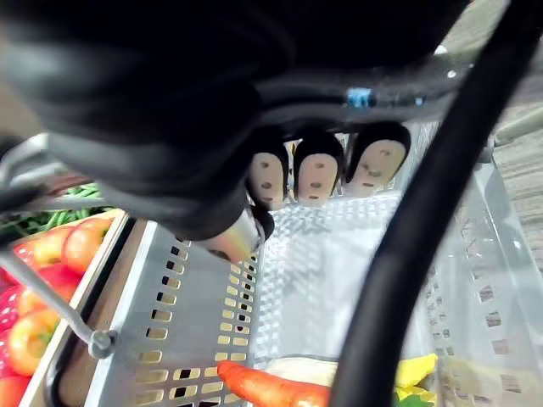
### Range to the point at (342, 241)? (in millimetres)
366

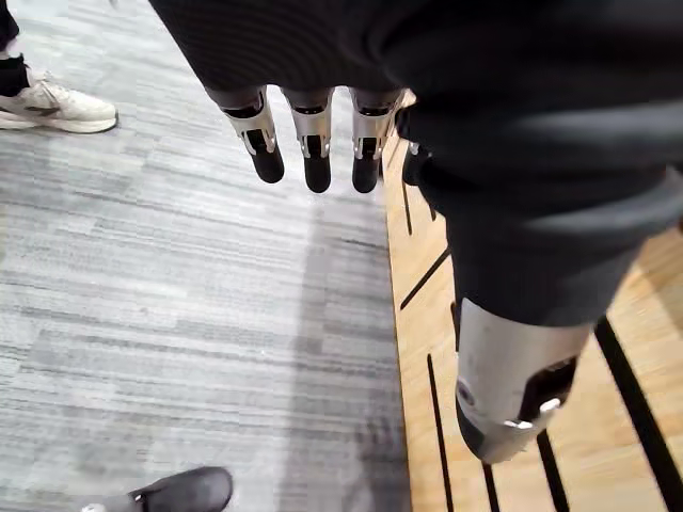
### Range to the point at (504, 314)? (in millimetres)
75

